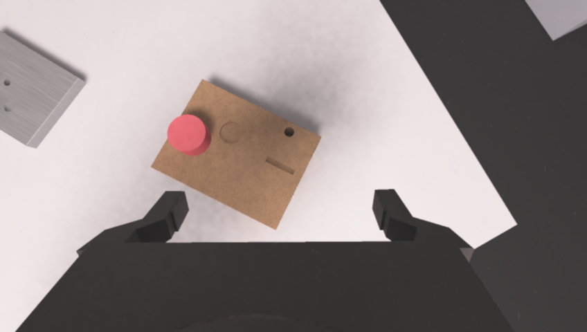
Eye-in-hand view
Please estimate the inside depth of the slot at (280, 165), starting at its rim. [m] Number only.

0.003

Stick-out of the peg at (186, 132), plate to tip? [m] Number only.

0.025

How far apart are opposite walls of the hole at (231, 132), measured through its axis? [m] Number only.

0.026

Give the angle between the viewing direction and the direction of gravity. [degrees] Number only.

9

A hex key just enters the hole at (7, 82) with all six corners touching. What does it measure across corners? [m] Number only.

0.008

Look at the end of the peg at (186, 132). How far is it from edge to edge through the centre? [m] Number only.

0.040

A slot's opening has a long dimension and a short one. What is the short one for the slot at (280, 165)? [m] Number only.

0.006

